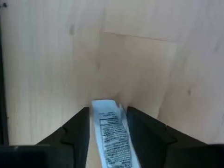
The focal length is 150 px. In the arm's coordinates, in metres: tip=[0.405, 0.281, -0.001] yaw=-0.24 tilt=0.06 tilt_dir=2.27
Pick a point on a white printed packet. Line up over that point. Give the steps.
White printed packet: at (109, 133)
Going straight down, the gripper lands at: (107, 111)
Error right in the image ≈ 0.001 m
Error up in the image ≈ -0.009 m
Image right, in the arm's axes = (cos(yaw), sin(yaw)) = (cos(-0.24), sin(-0.24)) = (0.971, -0.238)
Image up, in the arm's axes = (-sin(yaw), cos(yaw)) = (0.238, 0.971)
Move = error right × image right + error up × image up = 0.001 × (0.971, -0.238) + (-0.009) × (0.238, 0.971) = (-0.001, -0.009) m
Target = tip + move = (0.405, 0.281) + (-0.001, -0.009) = (0.404, 0.272) m
Length of the move = √((-0.001)² + (-0.009)²) = 0.009 m
Already lined up (within 0.02 m)? 0.009 < 0.02, so yes
